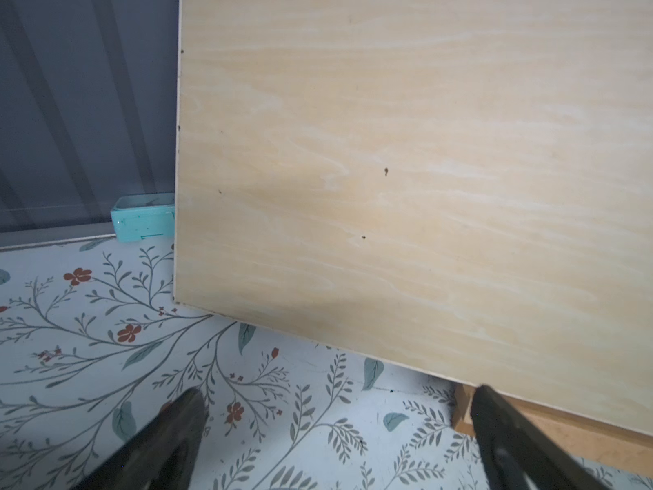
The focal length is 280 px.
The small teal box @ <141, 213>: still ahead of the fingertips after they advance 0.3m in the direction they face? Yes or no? No
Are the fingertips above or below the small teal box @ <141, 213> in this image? The fingertips appear below the small teal box @ <141, 213> in the image.
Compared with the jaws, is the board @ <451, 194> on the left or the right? Right, as far as I can tell.
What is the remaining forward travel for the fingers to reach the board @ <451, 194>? 0.107m from the fingertips.
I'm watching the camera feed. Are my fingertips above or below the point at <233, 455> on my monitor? The fingertips appear above the point at <233, 455> in the image.
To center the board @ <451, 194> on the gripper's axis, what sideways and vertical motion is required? Go 0.074m right and 0.035m up.
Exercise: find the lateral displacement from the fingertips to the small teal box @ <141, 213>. That's 0.188m left.
